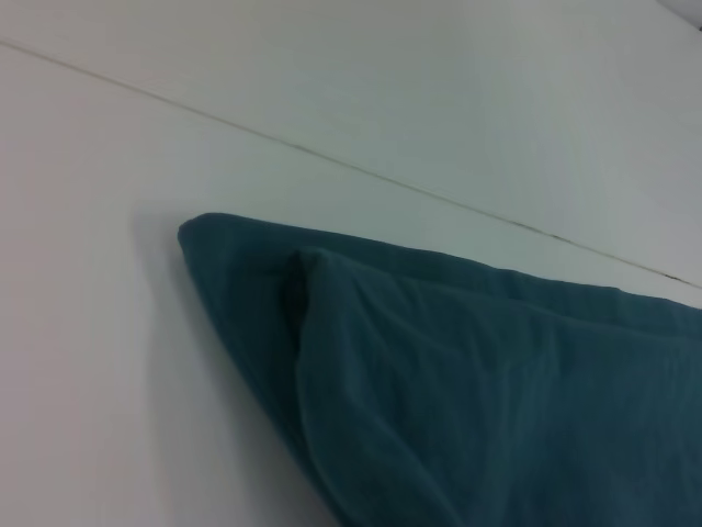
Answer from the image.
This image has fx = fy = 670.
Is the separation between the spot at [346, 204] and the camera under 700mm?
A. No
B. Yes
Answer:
B
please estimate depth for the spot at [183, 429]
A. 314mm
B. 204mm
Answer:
B
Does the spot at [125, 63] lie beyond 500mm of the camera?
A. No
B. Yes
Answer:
A
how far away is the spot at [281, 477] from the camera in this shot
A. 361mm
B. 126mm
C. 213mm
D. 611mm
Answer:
C
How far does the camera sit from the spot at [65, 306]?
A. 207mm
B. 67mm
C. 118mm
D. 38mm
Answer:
A
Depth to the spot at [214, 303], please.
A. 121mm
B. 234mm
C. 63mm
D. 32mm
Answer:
B
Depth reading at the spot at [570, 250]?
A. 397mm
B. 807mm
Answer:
A
